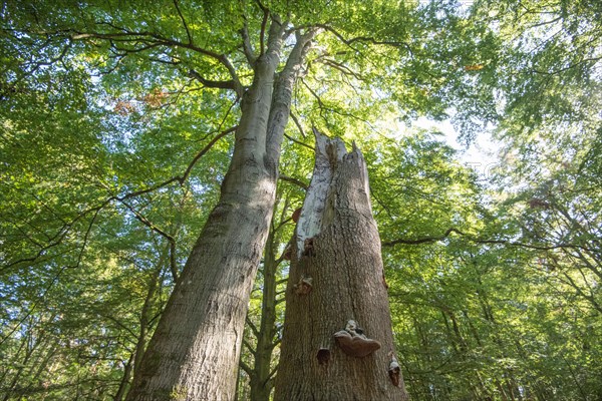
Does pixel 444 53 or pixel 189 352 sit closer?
pixel 189 352

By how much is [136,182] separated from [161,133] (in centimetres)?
174

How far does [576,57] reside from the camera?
6641mm

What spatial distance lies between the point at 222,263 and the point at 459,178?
5.52 meters

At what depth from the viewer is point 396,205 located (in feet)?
19.5

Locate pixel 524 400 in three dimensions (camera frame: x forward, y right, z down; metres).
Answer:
(14.16, 10.86, 9.74)

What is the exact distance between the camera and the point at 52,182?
630 centimetres

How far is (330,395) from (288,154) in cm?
877

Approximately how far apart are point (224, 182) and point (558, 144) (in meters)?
13.9

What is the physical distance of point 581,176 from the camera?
820 cm

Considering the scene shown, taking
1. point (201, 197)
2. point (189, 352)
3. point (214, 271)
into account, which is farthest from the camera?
point (201, 197)

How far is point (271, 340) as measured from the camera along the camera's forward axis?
7.29 meters

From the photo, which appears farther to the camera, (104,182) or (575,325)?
(575,325)

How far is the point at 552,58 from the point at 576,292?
1139 cm

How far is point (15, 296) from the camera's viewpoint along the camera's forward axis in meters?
6.89

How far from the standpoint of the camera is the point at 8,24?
12.0 ft

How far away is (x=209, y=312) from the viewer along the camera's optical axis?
5.87 ft

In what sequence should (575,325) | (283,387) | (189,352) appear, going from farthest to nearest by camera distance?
1. (575,325)
2. (189,352)
3. (283,387)

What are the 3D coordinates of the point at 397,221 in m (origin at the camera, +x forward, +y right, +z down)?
(5.76, 1.92, 0.41)

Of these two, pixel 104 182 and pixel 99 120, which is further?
pixel 99 120

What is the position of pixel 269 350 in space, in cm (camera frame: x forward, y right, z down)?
(696, -76, 359)

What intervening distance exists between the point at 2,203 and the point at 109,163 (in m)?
2.79

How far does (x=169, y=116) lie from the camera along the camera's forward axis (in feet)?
27.3
